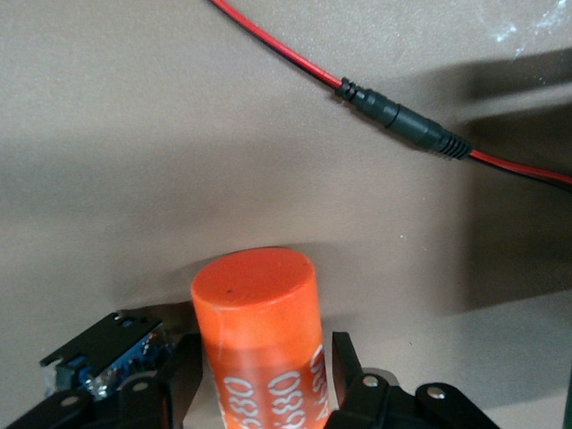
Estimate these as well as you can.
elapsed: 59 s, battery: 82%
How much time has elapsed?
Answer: 59 seconds have elapsed.
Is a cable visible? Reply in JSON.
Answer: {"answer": "yes"}
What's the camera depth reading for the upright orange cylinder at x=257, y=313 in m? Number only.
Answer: 0.111
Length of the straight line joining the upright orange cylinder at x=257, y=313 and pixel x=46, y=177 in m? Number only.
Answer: 0.096
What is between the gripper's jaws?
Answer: An orange cylinder
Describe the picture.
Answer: An orange cylinder with white markings sits between black gripper jaws, with a red and black cable joined by a black connector on a pale surface beyond it.
